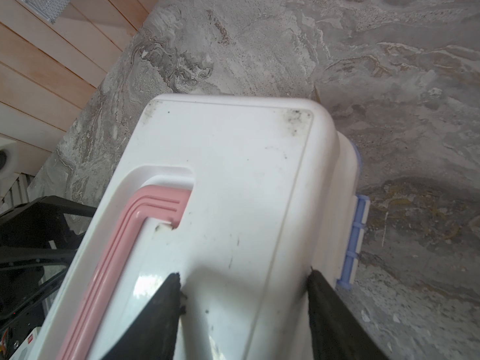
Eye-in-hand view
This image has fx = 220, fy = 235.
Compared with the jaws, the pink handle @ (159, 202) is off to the left.
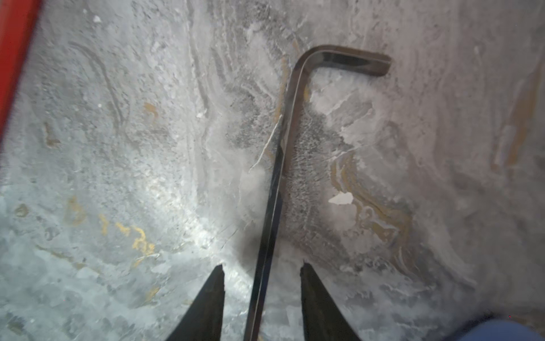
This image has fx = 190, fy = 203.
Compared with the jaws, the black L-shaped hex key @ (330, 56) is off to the right.
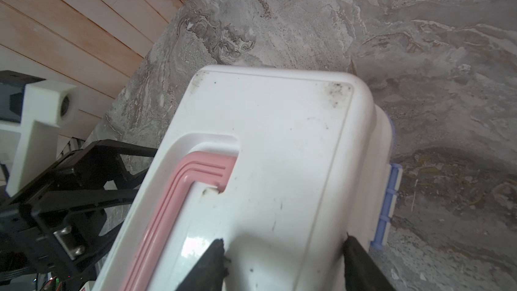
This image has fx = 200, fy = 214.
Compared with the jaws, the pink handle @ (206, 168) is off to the left.
